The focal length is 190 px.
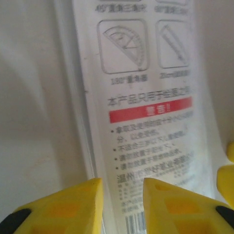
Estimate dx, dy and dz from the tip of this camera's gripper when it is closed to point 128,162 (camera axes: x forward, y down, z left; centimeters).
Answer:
(1.7, -0.8, -0.4)

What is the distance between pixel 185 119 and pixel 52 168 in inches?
3.34

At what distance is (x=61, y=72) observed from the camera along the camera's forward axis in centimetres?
9.0

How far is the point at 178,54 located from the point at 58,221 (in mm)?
102

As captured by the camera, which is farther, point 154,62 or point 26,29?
point 154,62

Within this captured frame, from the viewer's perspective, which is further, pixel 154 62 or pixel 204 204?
pixel 154 62

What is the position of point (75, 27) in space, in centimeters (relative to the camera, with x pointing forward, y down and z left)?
(9.0, -4.2, 1.9)

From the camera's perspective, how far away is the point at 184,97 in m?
0.12

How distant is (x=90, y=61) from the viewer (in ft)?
0.30

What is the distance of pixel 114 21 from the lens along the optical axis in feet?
0.30

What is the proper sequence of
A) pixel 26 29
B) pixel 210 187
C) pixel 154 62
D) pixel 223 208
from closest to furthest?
pixel 223 208 < pixel 26 29 < pixel 154 62 < pixel 210 187

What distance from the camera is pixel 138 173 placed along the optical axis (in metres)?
0.11

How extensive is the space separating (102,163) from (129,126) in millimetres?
25

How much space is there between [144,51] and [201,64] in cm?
4.8

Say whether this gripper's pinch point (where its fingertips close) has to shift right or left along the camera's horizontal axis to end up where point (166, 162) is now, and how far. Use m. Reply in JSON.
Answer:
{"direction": "right", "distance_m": 0.028}

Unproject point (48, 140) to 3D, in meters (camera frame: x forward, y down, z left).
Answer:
(0.092, 0.011, 0.033)

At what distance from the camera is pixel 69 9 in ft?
0.29

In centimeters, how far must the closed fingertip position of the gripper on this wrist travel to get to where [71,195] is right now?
2.9

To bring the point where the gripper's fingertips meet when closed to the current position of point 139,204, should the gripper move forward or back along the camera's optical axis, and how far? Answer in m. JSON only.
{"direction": "forward", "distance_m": 0.023}

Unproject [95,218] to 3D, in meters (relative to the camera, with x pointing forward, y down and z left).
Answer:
(0.073, 0.039, 0.008)

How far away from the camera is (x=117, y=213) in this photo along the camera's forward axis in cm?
11.4

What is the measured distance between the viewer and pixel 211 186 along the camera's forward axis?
14.6 centimetres

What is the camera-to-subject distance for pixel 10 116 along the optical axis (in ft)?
0.28

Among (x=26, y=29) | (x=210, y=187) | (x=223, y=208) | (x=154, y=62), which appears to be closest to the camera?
(x=223, y=208)

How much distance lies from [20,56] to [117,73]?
0.04 metres

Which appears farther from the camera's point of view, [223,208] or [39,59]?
[39,59]
